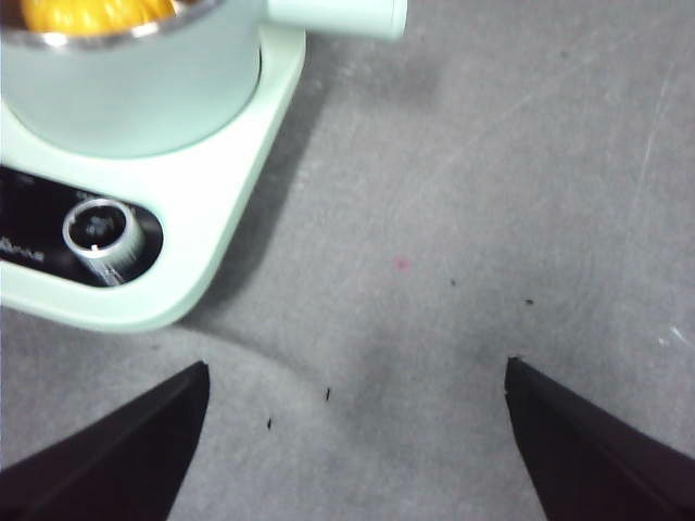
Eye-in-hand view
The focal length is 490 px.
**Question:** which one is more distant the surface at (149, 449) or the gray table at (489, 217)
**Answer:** the gray table at (489, 217)

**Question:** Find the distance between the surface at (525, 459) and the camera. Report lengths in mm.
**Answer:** about 110 mm

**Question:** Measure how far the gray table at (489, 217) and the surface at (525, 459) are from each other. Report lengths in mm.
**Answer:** about 264 mm

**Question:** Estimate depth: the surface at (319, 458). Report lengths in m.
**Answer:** about 0.275 m

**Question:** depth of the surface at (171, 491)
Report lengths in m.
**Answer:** about 0.103 m

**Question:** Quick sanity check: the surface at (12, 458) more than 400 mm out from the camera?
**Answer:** no

